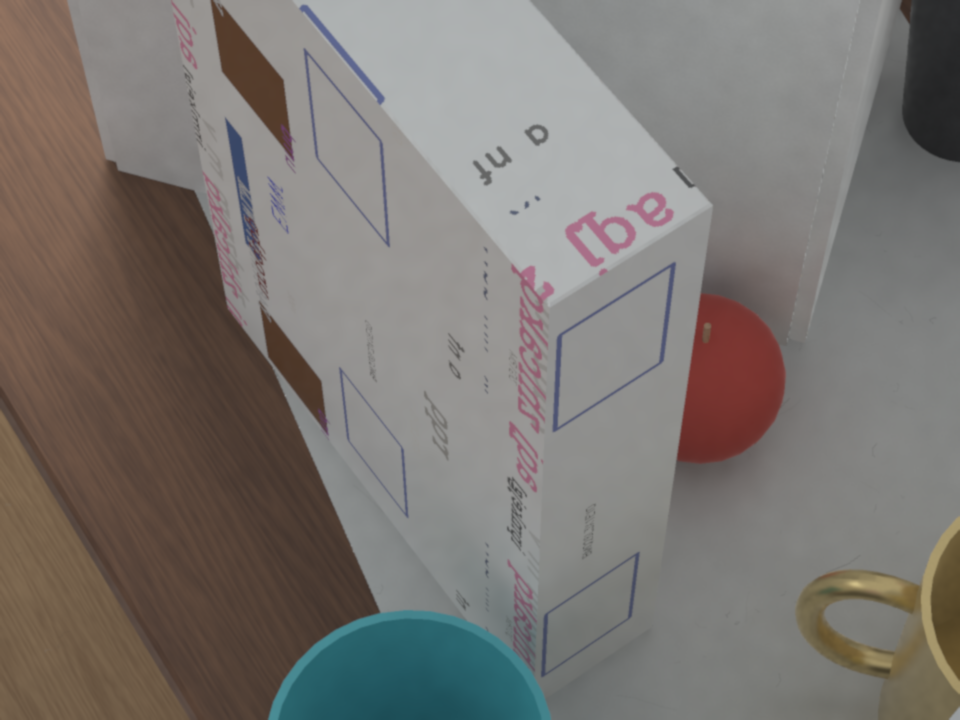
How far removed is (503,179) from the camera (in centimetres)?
65.8

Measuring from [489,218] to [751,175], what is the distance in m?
0.23

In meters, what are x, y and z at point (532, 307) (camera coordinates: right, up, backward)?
(0.014, 0.014, -0.652)

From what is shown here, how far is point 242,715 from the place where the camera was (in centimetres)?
89.0

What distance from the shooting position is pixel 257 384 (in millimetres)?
954

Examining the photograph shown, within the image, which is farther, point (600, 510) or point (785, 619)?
point (785, 619)

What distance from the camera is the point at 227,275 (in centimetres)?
93.8

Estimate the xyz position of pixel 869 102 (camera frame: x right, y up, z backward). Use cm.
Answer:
(14.8, 9.8, -95.9)

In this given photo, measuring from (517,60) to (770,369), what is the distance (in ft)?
0.84

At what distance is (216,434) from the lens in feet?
3.10

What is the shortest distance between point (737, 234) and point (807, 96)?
0.09 m

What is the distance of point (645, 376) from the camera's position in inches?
28.22

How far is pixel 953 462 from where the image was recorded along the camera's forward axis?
0.94 m

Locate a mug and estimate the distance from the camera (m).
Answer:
(917, 651), 0.809 m

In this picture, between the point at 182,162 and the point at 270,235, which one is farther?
the point at 182,162

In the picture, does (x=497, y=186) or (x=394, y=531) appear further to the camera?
(x=394, y=531)

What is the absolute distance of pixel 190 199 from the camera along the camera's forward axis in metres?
0.99
